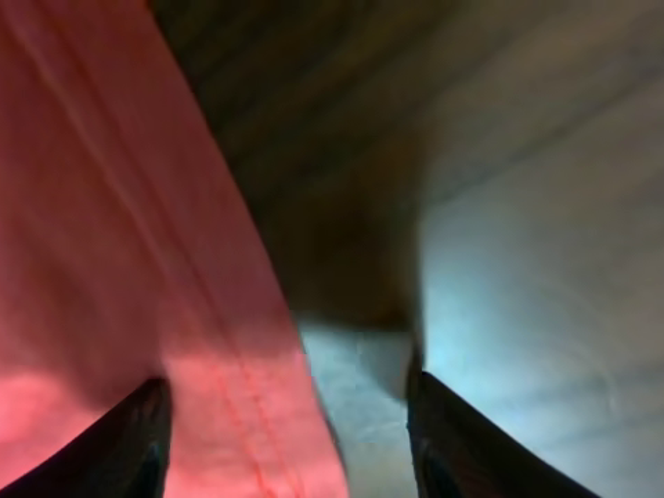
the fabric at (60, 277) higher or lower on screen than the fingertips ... higher
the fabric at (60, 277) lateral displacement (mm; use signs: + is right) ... -40
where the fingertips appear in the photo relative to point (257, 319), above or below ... below
